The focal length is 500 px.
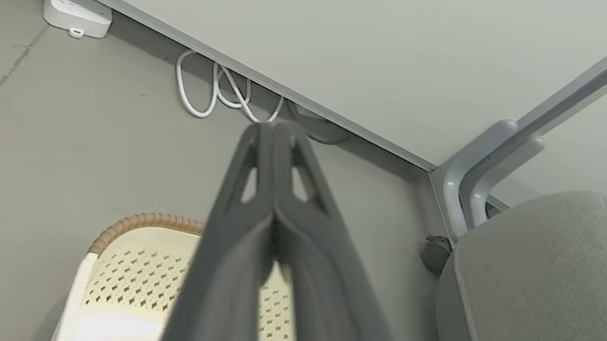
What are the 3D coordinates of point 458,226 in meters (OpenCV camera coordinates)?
(0.275, 0.096, 0.912)

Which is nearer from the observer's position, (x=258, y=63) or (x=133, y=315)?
(x=133, y=315)

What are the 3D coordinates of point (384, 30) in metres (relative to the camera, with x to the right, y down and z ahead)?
(0.122, -0.209, 0.728)

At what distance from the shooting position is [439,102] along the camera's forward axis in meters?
0.840

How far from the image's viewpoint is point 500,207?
1062 mm

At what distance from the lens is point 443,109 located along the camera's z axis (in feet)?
2.794

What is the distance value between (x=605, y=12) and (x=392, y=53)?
0.312 meters

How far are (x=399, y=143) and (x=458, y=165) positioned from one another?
0.424 feet

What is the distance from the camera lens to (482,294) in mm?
684

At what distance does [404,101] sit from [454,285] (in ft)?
0.979

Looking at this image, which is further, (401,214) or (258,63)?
(401,214)

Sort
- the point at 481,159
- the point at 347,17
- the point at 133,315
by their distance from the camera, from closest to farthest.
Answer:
the point at 133,315
the point at 347,17
the point at 481,159

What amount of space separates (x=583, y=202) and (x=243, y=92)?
1.751ft

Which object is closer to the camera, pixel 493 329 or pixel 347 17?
pixel 493 329

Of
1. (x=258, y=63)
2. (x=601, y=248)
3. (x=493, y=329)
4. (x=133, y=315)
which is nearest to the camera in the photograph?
(x=133, y=315)

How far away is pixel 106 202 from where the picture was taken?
0.593m

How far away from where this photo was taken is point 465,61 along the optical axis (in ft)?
2.535

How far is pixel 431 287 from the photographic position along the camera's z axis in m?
0.879

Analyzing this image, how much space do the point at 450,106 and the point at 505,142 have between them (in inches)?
5.59

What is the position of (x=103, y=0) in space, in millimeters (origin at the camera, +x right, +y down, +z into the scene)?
(-289, -244, 679)

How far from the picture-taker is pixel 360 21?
0.714 m

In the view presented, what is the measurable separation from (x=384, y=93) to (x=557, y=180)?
429 mm

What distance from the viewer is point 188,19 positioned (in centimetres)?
70.6
